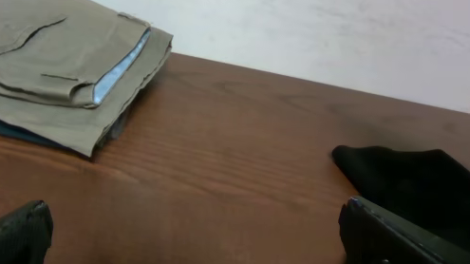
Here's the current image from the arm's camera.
Looking down the gripper's axis, how far ahead of the tips is the black sleeve near <423, 182>?
a. 15.1 cm
b. 40.8 cm
c. 24.8 cm
d. 9.2 cm
Answer: c. 24.8 cm
hmm, the black sleeve near <423, 182>... left of my hand or right?
a. left
b. right
Answer: b. right
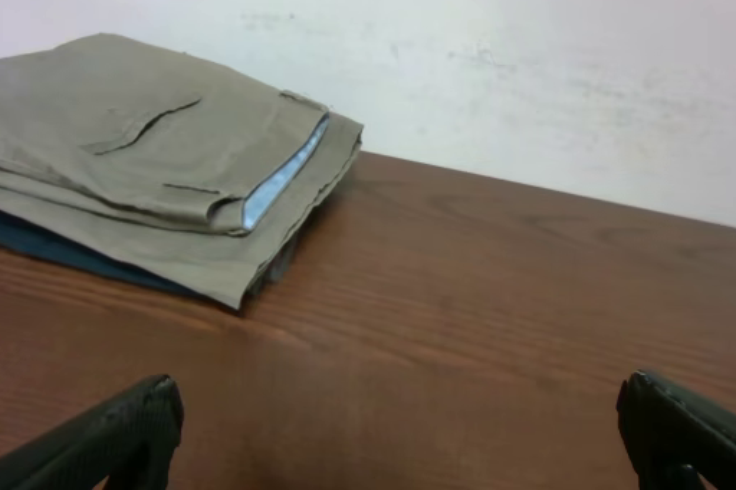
Looking down the gripper's axis, how far ahead of the tips is the dark blue garment near <25, 232>?
a. 21.5 cm
b. 10.1 cm
Answer: a. 21.5 cm
hmm, the dark blue garment near <25, 232>... left of my hand or right?
a. right
b. left
Answer: b. left
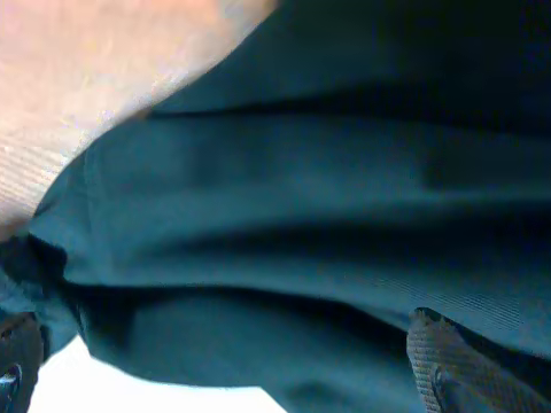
Looking down the gripper's axis, how far ahead of the tips is the dark fabric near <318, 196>?
a. 6.4 cm
b. 3.0 cm
c. 4.4 cm
d. 2.0 cm
Answer: a. 6.4 cm
hmm, the dark fabric... left of my hand or right?
a. left
b. right
Answer: b. right
